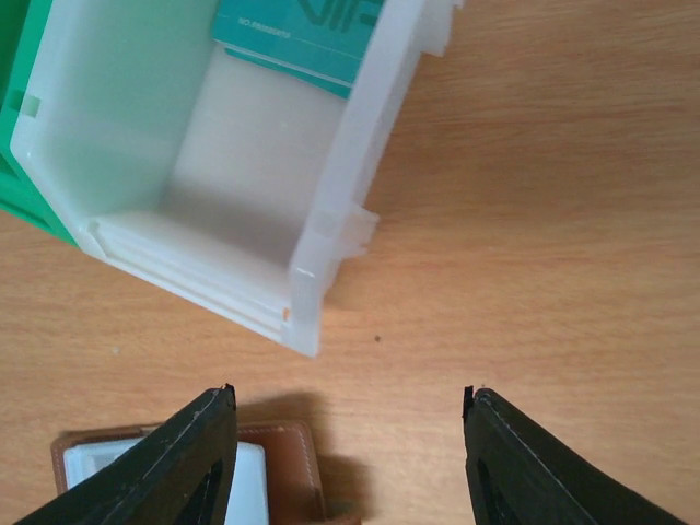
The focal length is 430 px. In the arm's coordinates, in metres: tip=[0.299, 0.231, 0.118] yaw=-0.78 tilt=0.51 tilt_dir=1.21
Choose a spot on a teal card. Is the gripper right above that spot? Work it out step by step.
Teal card: pixel (314, 41)
Where the gripper would land: (402, 334)
Error right in the picture ≈ -0.039 m
Error up in the picture ≈ 0.136 m
Picture right, in the arm's axes = (cos(yaw), sin(yaw)) = (cos(-0.78), sin(-0.78)) = (0.711, -0.703)
Picture up, in the arm's axes = (-sin(yaw), cos(yaw)) = (0.703, 0.711)
Move = error right × picture right + error up × picture up = -0.039 × (0.711, -0.703) + 0.136 × (0.703, 0.711) = (0.068, 0.124) m
New position = tip + move = (0.299, 0.231) + (0.068, 0.124) = (0.367, 0.355) m
Length of the move = √(0.068² + 0.124²) = 0.141 m
Lined up (within 0.02 m)? 0.141 ≥ 0.02, so no
